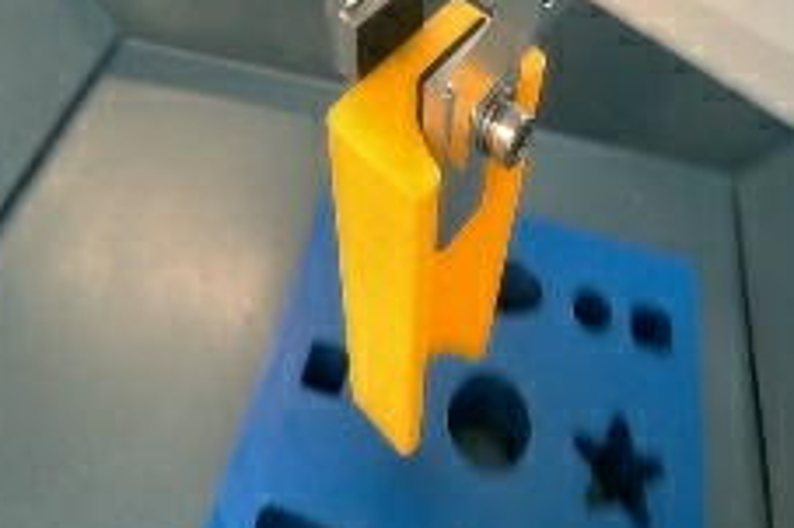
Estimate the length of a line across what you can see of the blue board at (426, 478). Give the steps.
True span ≈ 22.9 cm
Edges: (233, 466), (700, 497)
Span in the image = √((700 - 233)² + (497 - 466)²) = 468 px
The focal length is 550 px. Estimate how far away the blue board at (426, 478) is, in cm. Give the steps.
Distance from the camera = focal length × true span / span in the image = 550 × 22.9 / 468 = 26.9 cm
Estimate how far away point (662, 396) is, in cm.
28.6
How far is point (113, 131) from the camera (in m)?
0.448
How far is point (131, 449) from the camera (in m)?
0.327
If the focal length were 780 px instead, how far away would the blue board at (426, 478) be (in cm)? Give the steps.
Distance from the camera = focal length × true span / span in the image = 780 × 22.9 / 468 = 38.2 cm
